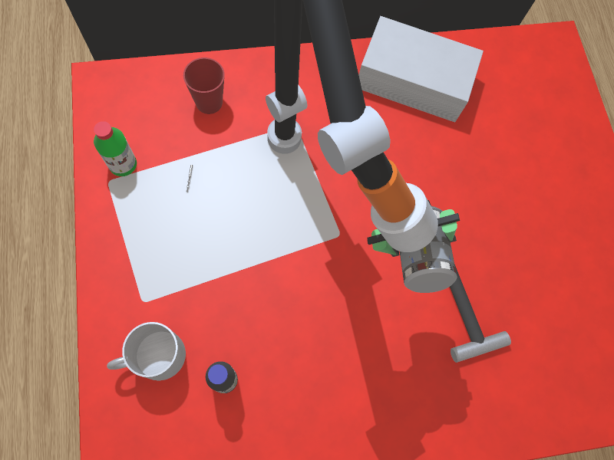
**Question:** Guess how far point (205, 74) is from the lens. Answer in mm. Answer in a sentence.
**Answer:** The estimated depth of point (205, 74) from the camera is 1138 millimetres.

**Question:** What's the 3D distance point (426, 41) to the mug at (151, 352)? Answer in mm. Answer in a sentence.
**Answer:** The distance of point (426, 41) from the mug at (151, 352) is about 828 millimetres.

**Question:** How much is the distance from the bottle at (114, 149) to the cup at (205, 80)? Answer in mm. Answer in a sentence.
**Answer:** The estimated distance from the cup at (205, 80) to the bottle at (114, 149) is 255 millimetres.

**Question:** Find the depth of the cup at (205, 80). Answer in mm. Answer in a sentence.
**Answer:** The cup at (205, 80) sits 1155 millimetres from the camera.

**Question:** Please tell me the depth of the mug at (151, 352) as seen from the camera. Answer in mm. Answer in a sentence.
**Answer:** The distance between the lens and the mug at (151, 352) is 1008 millimetres.

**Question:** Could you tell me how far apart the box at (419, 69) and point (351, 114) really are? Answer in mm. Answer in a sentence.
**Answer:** A string stretched from the box at (419, 69) to point (351, 114) would measure 629 millimetres.

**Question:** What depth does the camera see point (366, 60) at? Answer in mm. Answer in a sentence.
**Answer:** From the lens, point (366, 60) is about 1140 millimetres away.

